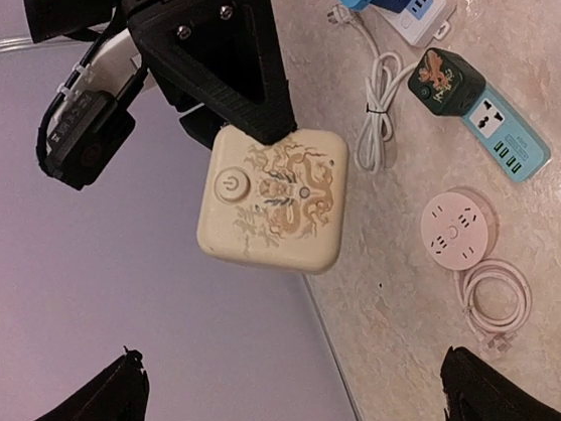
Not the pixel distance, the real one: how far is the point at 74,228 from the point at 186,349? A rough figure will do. Somewhere around 13 inches.
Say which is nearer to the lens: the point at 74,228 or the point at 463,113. The closer one is the point at 463,113.
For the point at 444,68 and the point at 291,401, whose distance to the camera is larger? My answer is the point at 291,401.
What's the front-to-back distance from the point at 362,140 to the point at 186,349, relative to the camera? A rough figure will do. 4 inches, approximately.
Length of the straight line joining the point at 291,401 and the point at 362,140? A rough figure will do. Just about 21 inches.
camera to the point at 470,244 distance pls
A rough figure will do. Somewhere near 15 inches.
